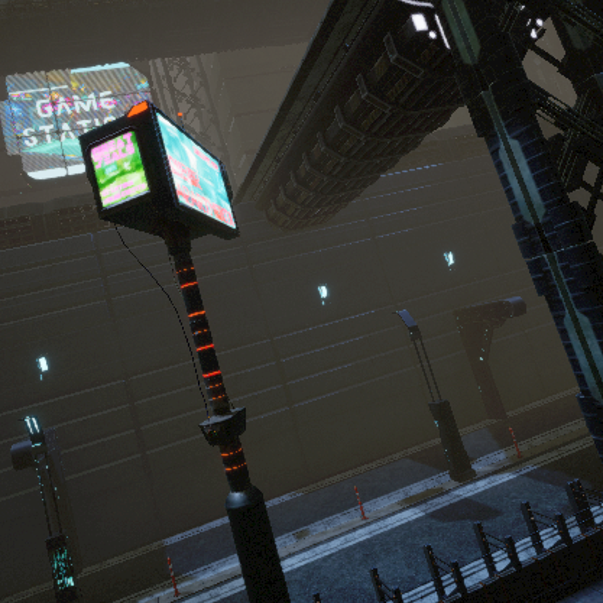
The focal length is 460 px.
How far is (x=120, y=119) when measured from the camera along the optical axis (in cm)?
577

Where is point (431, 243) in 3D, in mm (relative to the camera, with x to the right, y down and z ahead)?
(6025, -2822, 22766)

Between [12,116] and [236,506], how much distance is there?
3043 centimetres

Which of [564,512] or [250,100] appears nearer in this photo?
[564,512]

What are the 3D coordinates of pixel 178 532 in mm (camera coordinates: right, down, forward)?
(-4641, 8503, 17338)

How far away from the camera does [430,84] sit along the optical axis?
991 cm

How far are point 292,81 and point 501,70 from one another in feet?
17.8

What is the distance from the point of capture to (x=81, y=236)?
17.5 m

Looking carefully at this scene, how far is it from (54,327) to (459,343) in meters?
17.3

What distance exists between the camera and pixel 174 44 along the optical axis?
24.4 metres

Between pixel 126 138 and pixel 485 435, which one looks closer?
pixel 126 138

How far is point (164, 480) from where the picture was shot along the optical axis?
1749 centimetres

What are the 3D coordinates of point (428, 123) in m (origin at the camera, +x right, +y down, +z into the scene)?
(3.21, -4.62, 12.11)

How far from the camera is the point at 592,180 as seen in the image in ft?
86.0

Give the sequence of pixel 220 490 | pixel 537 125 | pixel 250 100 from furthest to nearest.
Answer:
1. pixel 250 100
2. pixel 220 490
3. pixel 537 125

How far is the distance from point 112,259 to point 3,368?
18.4 feet

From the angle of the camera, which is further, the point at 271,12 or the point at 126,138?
the point at 271,12

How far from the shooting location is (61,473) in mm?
15753

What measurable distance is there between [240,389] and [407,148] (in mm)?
10928

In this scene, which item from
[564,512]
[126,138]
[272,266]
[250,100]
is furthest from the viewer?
[250,100]

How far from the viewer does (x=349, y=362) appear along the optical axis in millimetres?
20555

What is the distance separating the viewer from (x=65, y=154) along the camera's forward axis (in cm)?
2753

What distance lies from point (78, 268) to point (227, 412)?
43.9 feet
